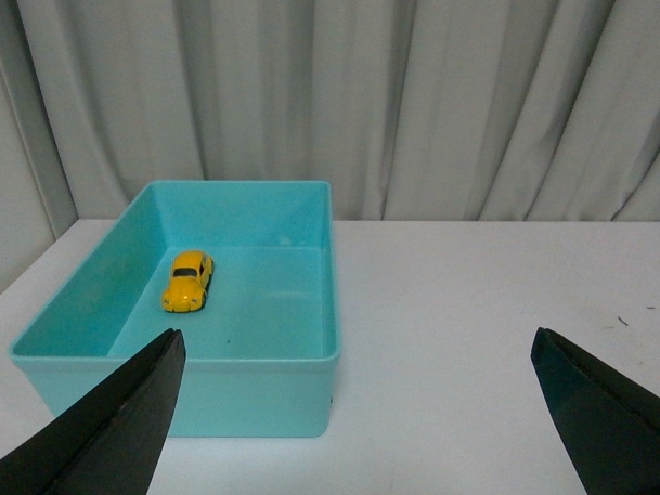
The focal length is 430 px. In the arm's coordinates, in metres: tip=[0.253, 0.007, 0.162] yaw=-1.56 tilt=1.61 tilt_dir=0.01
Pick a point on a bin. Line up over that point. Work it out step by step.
Bin: at (293, 399)
Spot straight below the gripper: below the image
Offset right in the image ≈ -0.020 m
Offset up in the image ≈ 0.156 m
Image right, in the arm's axes = (cos(yaw), sin(yaw)) = (cos(-1.56), sin(-1.56)) = (0.011, -1.000)
Image up, in the arm's axes = (-sin(yaw), cos(yaw)) = (1.000, 0.011)
Move = offset right × image right + offset up × image up = -0.020 × (0.011, -1.000) + 0.156 × (1.000, 0.011) = (0.156, 0.022) m
Target = tip + move = (0.253, 0.007) + (0.156, 0.022) = (0.409, 0.029) m
Distance to move = √(0.156² + 0.022²) = 0.158 m
Already lined up (within 0.02 m)? 0.158 ≥ 0.02, so no
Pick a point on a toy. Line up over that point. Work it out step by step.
Toy: at (189, 279)
Spot straight below the gripper: below the image
Offset right in the image ≈ -0.143 m
Offset up in the image ≈ 0.331 m
Image right, in the arm's axes = (cos(yaw), sin(yaw)) = (cos(-1.56), sin(-1.56)) = (0.011, -1.000)
Image up, in the arm's axes = (-sin(yaw), cos(yaw)) = (1.000, 0.011)
Move = offset right × image right + offset up × image up = -0.143 × (0.011, -1.000) + 0.331 × (1.000, 0.011) = (0.329, 0.147) m
Target = tip + move = (0.253, 0.007) + (0.329, 0.147) = (0.582, 0.154) m
Distance to move = √(0.329² + 0.147²) = 0.360 m
Already lined up (within 0.02 m)? 0.360 ≥ 0.02, so no
